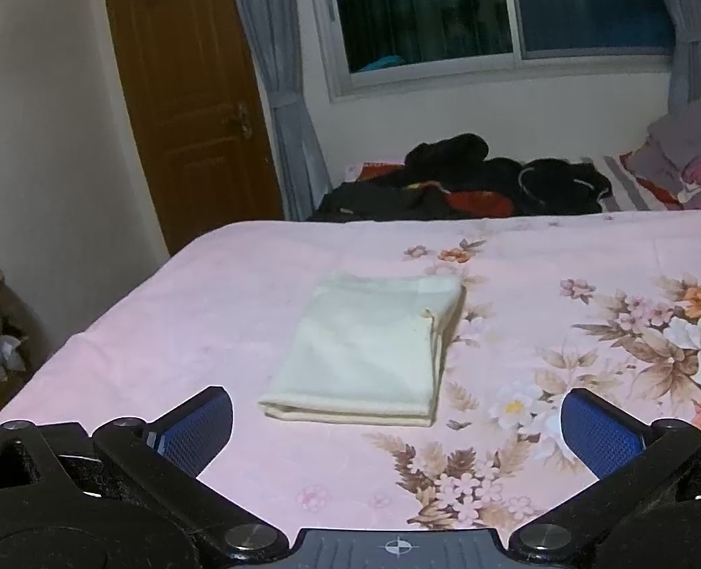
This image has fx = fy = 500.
From the viewpoint of this photo, pixel (146, 180) is 2.71 metres away.
The range from the camera to pixel (627, 114) is 1.91 metres.
Pixel (98, 294) lies at roughly 2.51 metres from the camera.
Pixel (614, 3) sits 1.74 metres from the camera.
Measured point to point, pixel (614, 3) and pixel (146, 180) are 2.62 metres apart.
Looking through the camera, pixel (242, 138) is about 2.43 metres away.
